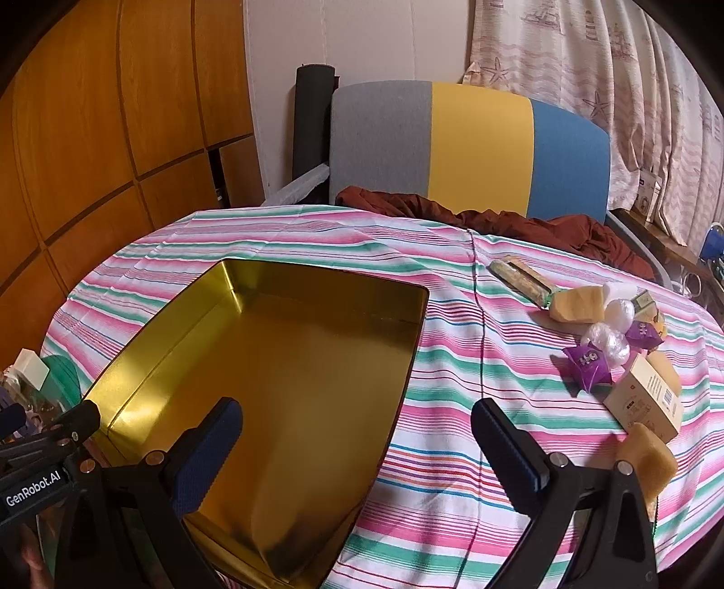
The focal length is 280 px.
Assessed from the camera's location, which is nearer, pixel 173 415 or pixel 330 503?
pixel 330 503

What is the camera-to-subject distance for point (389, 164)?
88.5 cm

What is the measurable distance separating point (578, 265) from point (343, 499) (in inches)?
20.60

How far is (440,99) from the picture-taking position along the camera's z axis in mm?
720

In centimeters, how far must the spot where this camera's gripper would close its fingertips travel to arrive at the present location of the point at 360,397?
11.0

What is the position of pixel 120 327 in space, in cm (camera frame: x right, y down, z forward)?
(-37.3, 1.7, 32.3)

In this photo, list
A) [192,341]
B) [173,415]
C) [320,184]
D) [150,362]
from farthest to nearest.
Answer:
[320,184] > [192,341] > [150,362] > [173,415]

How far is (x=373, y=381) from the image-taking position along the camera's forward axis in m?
0.245

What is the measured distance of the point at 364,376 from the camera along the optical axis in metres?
0.250

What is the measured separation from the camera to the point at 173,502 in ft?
0.163

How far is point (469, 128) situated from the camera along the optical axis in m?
0.736

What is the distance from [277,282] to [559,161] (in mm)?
1041

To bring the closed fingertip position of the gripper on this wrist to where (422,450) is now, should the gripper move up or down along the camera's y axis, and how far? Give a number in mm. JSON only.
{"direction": "down", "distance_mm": 65}

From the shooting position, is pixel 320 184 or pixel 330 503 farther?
pixel 320 184

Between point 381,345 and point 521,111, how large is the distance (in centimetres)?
100.9

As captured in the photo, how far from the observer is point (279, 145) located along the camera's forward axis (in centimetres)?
118.8

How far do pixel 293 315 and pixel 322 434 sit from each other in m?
0.153

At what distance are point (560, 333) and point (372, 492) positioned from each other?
274mm

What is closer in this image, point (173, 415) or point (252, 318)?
point (173, 415)

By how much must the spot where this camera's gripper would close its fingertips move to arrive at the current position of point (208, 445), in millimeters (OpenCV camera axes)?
(-50, 6, -54)

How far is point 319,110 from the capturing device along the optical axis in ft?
2.966

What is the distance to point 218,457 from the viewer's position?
0.262 ft

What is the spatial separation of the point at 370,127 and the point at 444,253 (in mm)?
742

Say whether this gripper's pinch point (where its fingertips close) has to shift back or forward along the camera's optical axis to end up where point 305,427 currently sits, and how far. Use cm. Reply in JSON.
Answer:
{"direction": "forward", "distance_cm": 8.5}

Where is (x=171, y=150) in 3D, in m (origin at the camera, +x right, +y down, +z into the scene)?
(-0.662, -0.595, 0.700)

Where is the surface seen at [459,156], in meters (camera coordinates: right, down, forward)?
(0.360, -0.553, 0.795)

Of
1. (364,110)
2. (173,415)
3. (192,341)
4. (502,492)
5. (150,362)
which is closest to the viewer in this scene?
(502,492)
